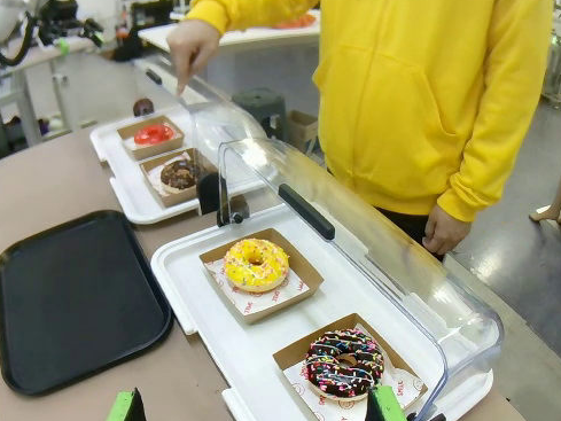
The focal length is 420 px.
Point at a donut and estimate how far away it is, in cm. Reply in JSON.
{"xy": [343, 361], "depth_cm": 46.6}
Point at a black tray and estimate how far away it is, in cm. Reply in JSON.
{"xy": [80, 301], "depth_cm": 58.0}
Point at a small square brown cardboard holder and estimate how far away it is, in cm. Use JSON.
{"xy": [300, 264], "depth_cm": 60.6}
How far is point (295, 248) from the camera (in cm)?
62.1
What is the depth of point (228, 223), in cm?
67.2
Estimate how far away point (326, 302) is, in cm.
58.0
